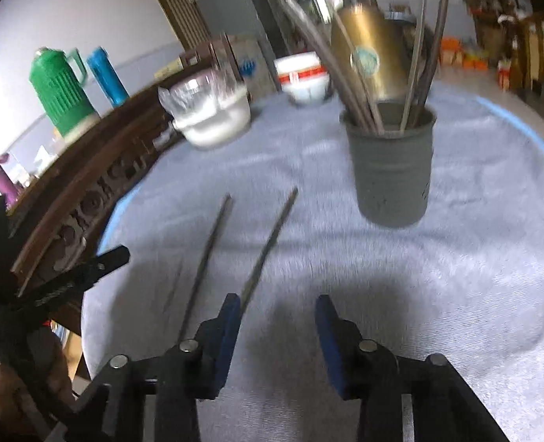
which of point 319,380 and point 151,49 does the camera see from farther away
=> point 151,49
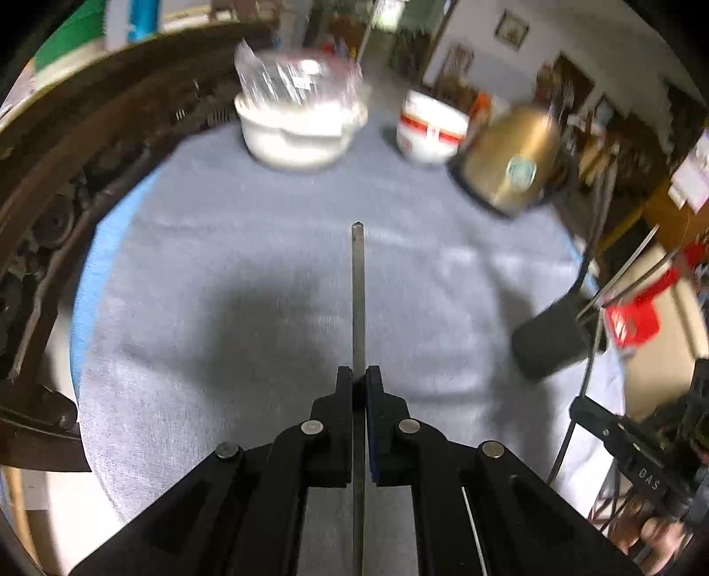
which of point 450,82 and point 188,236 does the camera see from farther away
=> point 450,82
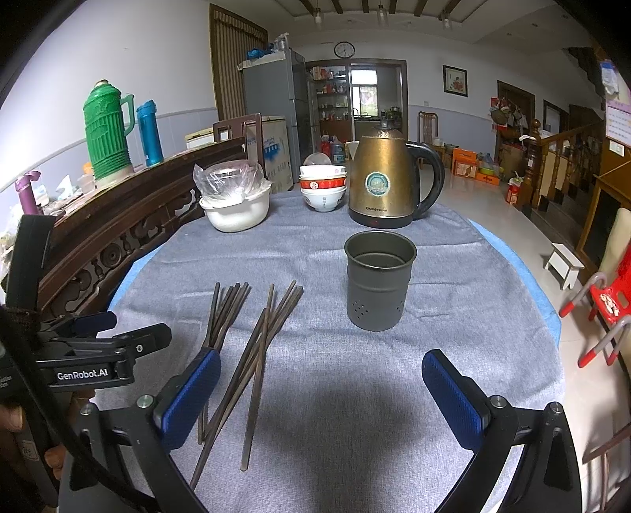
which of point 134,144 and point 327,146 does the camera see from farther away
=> point 327,146
